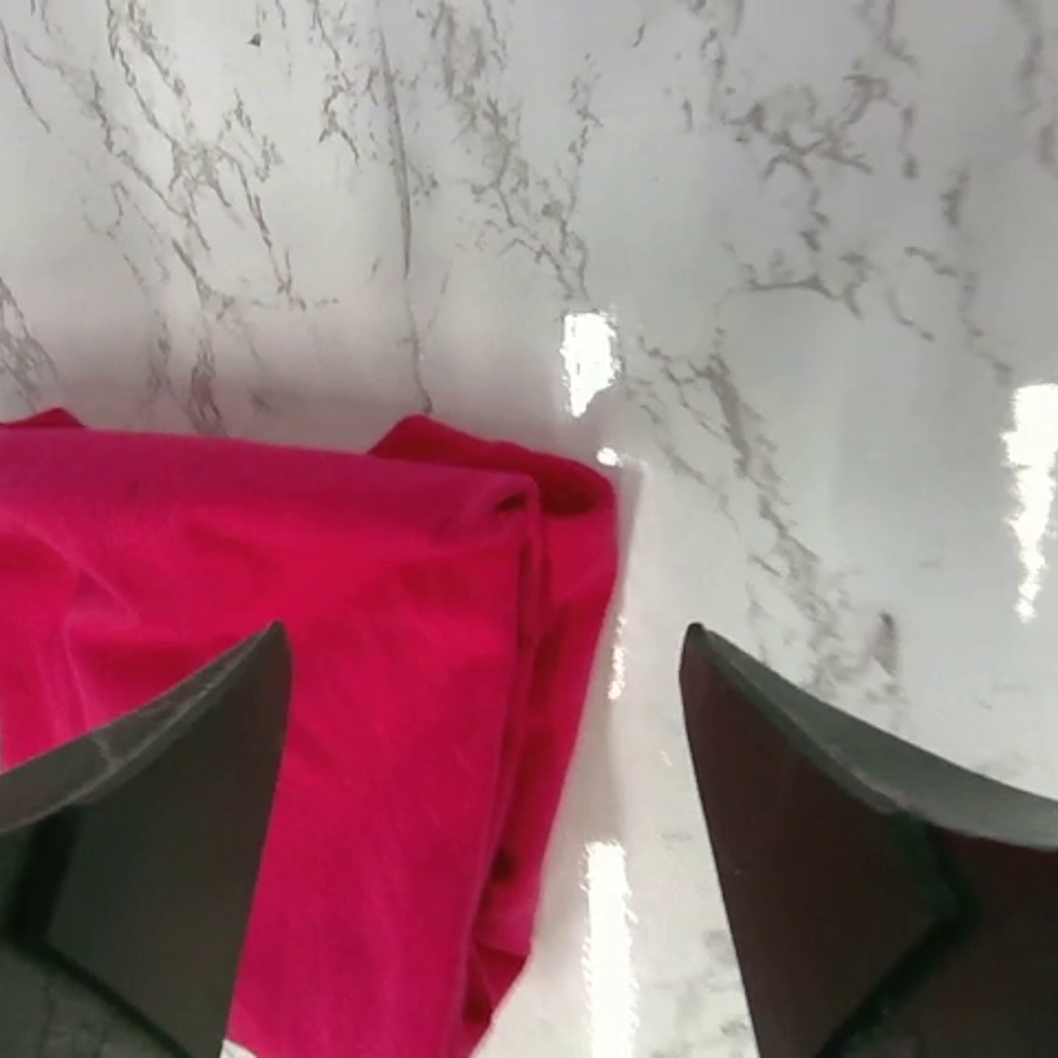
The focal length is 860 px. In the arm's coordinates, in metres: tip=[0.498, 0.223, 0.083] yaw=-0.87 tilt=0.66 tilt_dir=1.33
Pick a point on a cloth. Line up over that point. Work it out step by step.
Cloth: at (437, 567)
Spot straight below the gripper: (589, 542)
Error right in the image ~ -0.032 m
Error up in the image ~ -0.005 m
Image right, in the arm's axes = (cos(yaw), sin(yaw)) = (cos(-0.87), sin(-0.87)) = (0.645, -0.764)
Image up, in the arm's axes = (-sin(yaw), cos(yaw)) = (0.764, 0.645)
Move = error right * image right + error up * image up = -0.032 * (0.645, -0.764) + (-0.005) * (0.764, 0.645) = (-0.024, 0.021) m
New position = tip + move = (0.498, 0.223) + (-0.024, 0.021) = (0.474, 0.244) m
Distance to move = sqrt((-0.024)**2 + 0.021**2) = 0.032 m
Already lined up (within 0.02 m)? 0.032 >= 0.02, so no
